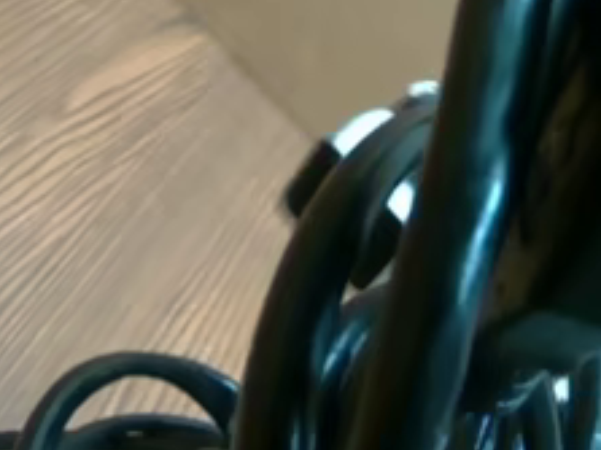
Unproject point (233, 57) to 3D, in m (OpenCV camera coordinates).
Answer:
(-0.071, -0.175, 0.909)

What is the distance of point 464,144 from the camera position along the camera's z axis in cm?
7.2

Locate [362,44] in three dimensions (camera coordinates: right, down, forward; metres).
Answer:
(0.061, -0.180, 0.867)

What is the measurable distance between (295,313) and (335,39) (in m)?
0.809

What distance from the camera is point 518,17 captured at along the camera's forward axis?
7.2 cm

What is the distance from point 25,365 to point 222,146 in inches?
12.93

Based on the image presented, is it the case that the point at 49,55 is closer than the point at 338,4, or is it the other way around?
the point at 49,55

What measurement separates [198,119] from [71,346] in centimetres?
29.9

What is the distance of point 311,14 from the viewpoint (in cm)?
86.4

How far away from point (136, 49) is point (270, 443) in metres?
0.753

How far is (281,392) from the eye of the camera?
0.272 ft

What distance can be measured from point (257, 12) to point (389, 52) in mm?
140

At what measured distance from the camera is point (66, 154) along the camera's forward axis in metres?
0.663

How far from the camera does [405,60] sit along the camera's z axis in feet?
2.833

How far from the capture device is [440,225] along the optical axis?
0.237 feet

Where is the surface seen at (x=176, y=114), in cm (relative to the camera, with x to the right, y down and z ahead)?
(-11.2, -10.1, 78.9)

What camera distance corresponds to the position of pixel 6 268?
57.0 cm

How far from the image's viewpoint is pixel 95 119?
0.707 meters

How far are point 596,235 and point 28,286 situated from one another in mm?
534
